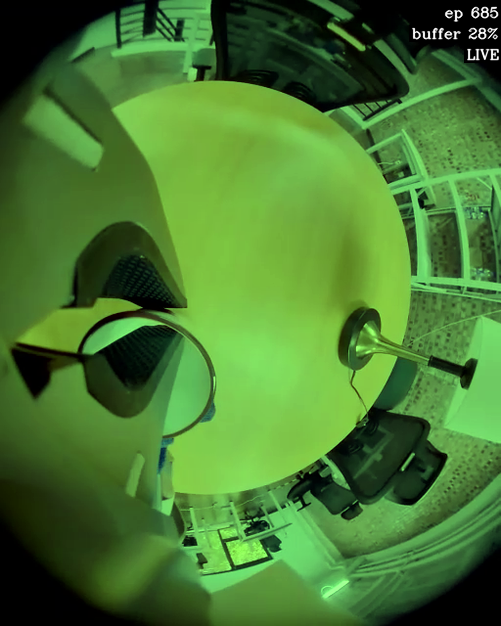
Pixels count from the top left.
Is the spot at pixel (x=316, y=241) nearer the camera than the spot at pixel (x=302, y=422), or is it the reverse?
The spot at pixel (x=316, y=241).

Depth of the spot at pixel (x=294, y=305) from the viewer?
About 0.199 meters.

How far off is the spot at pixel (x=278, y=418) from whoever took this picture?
About 0.229 meters.

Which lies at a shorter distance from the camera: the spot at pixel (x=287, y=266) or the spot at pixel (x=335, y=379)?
The spot at pixel (x=287, y=266).

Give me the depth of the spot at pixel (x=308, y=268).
About 0.198 meters.

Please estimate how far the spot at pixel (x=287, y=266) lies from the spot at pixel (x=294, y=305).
About 0.054 meters.

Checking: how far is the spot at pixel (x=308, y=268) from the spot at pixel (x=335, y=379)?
About 0.230 meters.

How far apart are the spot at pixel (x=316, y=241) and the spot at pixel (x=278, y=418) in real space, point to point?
About 0.299 meters.

